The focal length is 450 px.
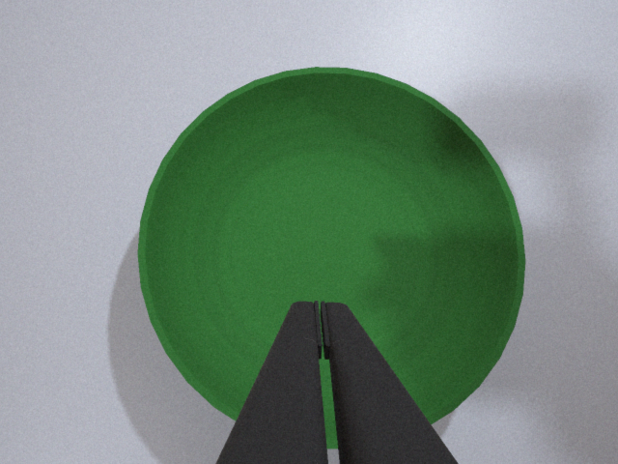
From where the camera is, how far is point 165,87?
228mm

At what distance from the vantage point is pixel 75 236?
8.21 inches

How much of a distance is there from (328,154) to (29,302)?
15.6 centimetres

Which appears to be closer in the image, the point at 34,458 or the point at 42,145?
the point at 34,458

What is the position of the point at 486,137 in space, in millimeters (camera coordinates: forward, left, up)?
(236, -90, 48)

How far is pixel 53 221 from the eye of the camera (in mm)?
209

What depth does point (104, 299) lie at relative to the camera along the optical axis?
0.20 meters

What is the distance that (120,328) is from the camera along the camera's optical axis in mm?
201

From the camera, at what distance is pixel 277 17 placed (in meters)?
0.24

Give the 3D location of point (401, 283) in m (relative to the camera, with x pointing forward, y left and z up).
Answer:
(0.212, -0.042, -0.024)

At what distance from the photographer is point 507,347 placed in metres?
0.21

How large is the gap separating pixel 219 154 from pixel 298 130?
0.130 feet

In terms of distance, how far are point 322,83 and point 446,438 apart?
0.17m

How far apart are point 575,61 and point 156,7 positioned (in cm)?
22.5

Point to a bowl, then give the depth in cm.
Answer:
(331, 230), 21.5 cm

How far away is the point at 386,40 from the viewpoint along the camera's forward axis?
0.802 ft
